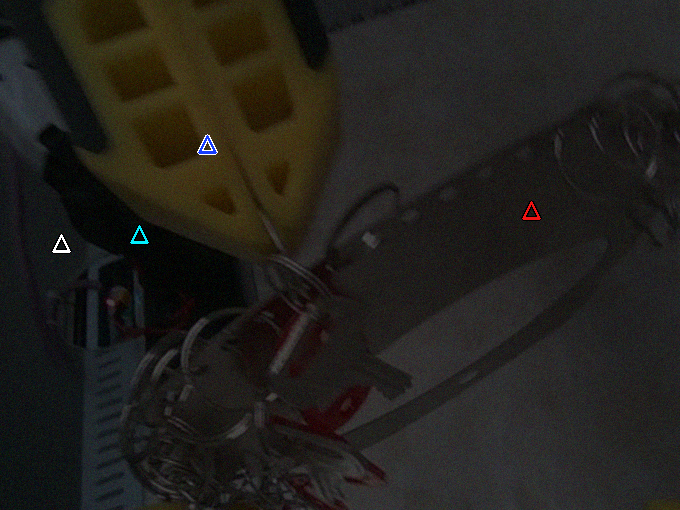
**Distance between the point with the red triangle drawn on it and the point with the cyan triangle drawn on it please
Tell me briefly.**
Roughly 31.5 cm in a straight line.

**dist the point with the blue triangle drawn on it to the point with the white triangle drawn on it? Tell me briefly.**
The distance is about 49.1 cm.

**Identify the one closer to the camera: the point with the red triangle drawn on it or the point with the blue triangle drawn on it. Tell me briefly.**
Going with the point with the blue triangle drawn on it.

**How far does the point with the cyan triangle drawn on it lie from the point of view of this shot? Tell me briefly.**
42.5 cm, roughly.

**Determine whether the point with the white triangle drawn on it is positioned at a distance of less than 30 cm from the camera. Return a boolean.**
false

